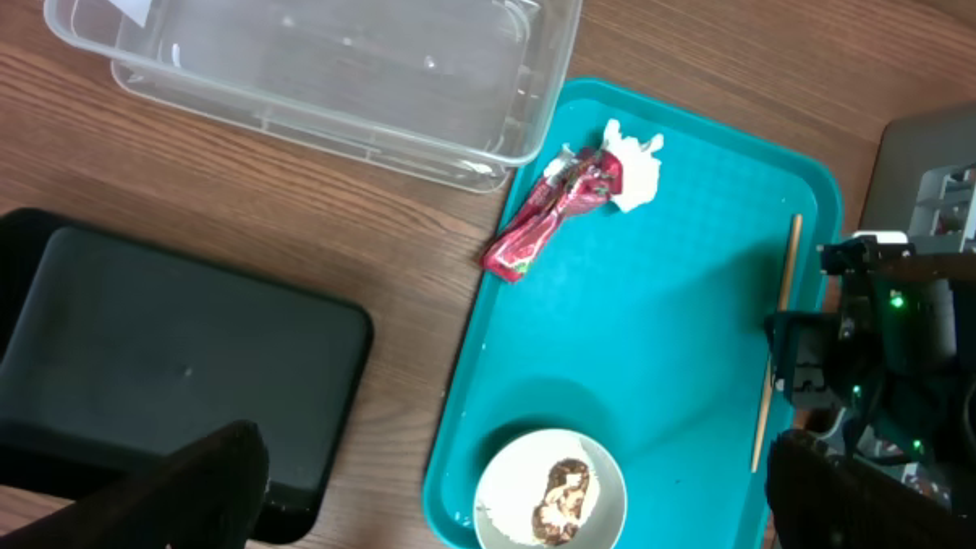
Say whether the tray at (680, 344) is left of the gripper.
no
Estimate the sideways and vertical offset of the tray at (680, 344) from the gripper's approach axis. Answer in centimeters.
14.6 cm right / 20.1 cm down
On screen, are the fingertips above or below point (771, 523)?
above
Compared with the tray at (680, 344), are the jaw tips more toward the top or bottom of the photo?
bottom
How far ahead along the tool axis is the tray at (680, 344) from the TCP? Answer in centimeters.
32.5 cm
